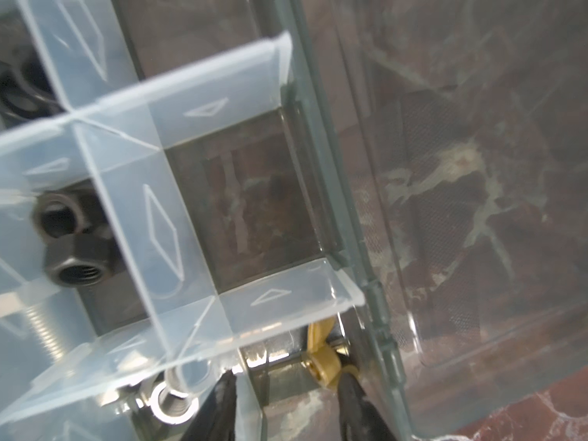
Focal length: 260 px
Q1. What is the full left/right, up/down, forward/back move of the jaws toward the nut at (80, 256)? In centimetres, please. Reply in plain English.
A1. The fingertips need to go 8.6cm to the left, 2.9cm up and 3.6cm forward.

